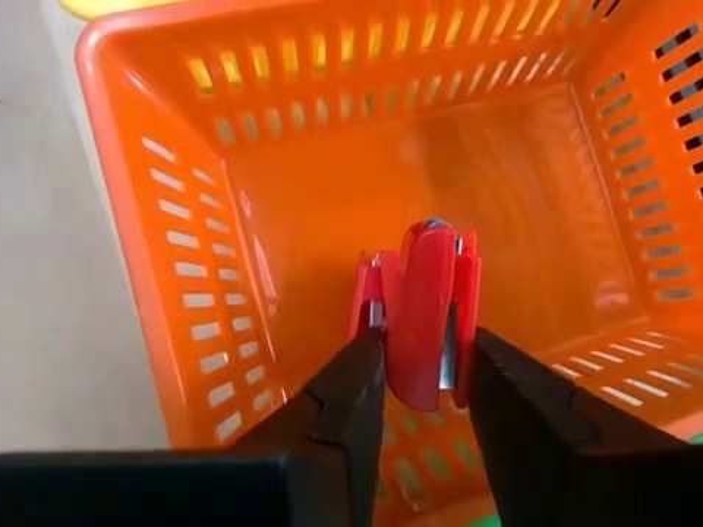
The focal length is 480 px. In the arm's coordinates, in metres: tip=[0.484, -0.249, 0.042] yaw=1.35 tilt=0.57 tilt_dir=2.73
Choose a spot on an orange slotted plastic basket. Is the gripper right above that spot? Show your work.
Orange slotted plastic basket: at (202, 176)
Going straight down, the gripper lands at: (432, 344)
Error right in the picture ≈ -0.058 m
Error up in the picture ≈ 0.044 m
Picture right, in the arm's axes = (cos(yaw), sin(yaw)) = (cos(1.35), sin(1.35)) = (0.219, 0.976)
Picture up, in the arm's axes = (-sin(yaw), cos(yaw)) = (-0.976, 0.219)
Move = error right * picture right + error up * picture up = -0.058 * (0.219, 0.976) + 0.044 * (-0.976, 0.219) = (-0.056, -0.047) m
Target = tip + move = (0.484, -0.249) + (-0.056, -0.047) = (0.428, -0.296) m
Length of the move = sqrt((-0.056)^2 + (-0.047)^2) = 0.073 m
Lined up (within 0.02 m)? 0.073 >= 0.02, so no
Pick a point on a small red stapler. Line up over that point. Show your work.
Small red stapler: at (421, 309)
Going straight down, the gripper lands at: (432, 344)
Error right in the picture ≈ -0.005 m
Error up in the picture ≈ 0.006 m
Picture right, in the arm's axes = (cos(yaw), sin(yaw)) = (cos(1.35), sin(1.35)) = (0.219, 0.976)
Picture up, in the arm's axes = (-sin(yaw), cos(yaw)) = (-0.976, 0.219)
Move = error right * picture right + error up * picture up = -0.005 * (0.219, 0.976) + 0.006 * (-0.976, 0.219) = (-0.007, -0.004) m
Target = tip + move = (0.484, -0.249) + (-0.007, -0.004) = (0.477, -0.253) m
Length of the move = sqrt((-0.007)^2 + (-0.004)^2) = 0.008 m
Lined up to begin with (within 0.02 m)? 0.008 < 0.02, so yes
